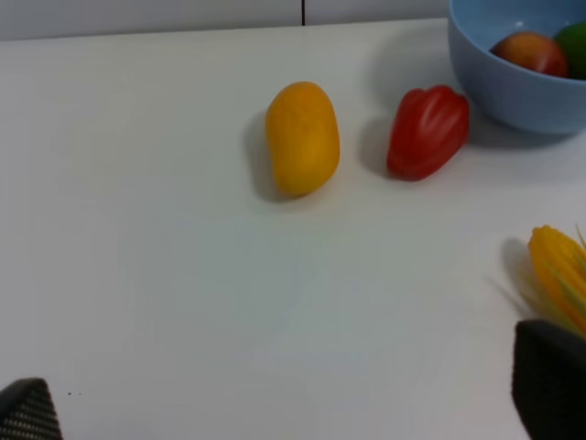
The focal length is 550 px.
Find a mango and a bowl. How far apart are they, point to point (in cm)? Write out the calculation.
Mango: pixel (299, 118), depth ≈ 40.4 cm
Bowl: pixel (527, 100), depth ≈ 40.8 cm
Gap in the image plane ≈ 16.6 cm
Depth gap = 40.8 - 40.4 = 0.4 cm
Total distance = √(gap in the image plane² + depth gap²) = √(16.6² + 0.4²) = 16.6 cm
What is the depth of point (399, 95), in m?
0.51
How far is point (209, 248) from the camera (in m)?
0.39
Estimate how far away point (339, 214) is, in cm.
41.6
